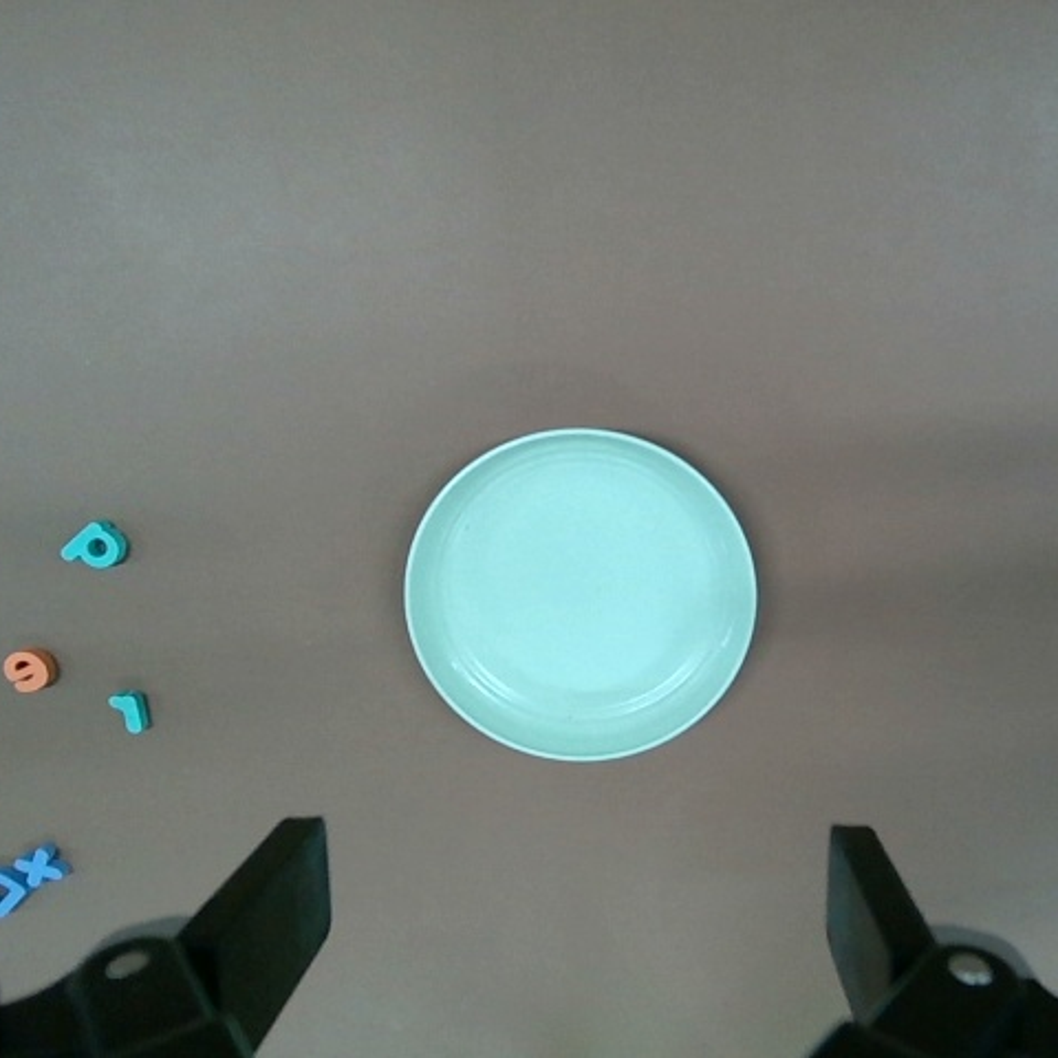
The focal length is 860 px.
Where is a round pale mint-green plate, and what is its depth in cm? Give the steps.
Position in the image: (580, 589)
Opposite edges: (406, 595), (754, 595)
Apparent size = 754 - 406 = 348 px
Actual size ~ 19.7 cm
Distance = focal length * actual size / apparent size = 860 * 19.7 / 348 = 48.7 cm
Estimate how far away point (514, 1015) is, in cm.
58.6
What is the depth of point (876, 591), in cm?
50.6
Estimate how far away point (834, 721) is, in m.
0.528
